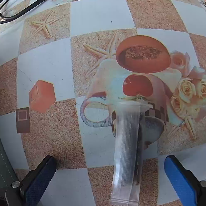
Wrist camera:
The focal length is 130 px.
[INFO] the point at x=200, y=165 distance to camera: 11 cm.
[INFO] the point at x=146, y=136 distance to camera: 12 cm.
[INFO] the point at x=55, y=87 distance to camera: 13 cm.
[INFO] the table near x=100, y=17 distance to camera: 13 cm.
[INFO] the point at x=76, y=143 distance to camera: 12 cm.
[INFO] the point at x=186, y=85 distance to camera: 12 cm.
